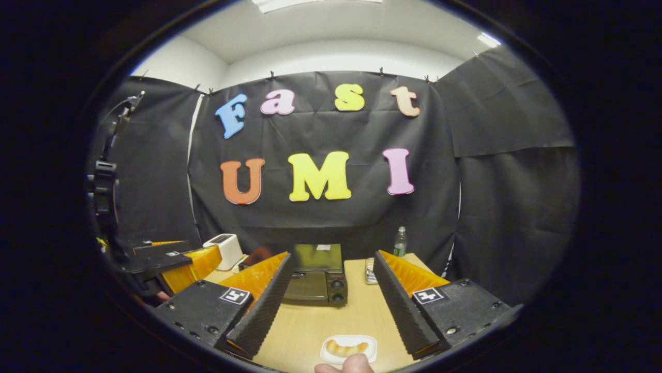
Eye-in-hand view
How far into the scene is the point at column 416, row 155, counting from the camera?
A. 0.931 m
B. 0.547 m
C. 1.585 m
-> A
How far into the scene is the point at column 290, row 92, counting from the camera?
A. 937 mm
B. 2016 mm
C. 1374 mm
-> A
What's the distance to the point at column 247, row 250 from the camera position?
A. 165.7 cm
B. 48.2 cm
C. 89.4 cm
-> C
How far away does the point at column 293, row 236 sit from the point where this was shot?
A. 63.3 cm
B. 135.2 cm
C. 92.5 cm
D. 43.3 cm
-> C
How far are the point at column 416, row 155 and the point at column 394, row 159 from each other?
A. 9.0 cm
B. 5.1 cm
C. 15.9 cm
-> C
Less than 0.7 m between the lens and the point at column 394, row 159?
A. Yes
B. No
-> B
